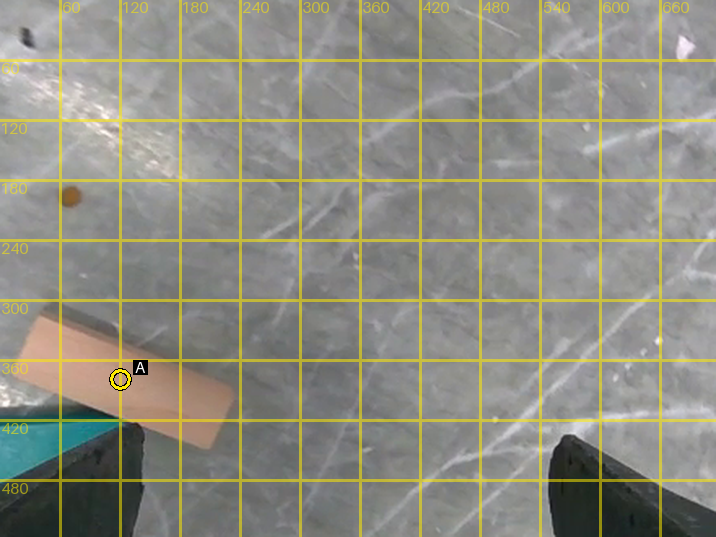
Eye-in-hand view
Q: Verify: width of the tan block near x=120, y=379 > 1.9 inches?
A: No.
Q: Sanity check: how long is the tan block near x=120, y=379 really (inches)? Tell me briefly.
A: Looks like 2.9 inches.
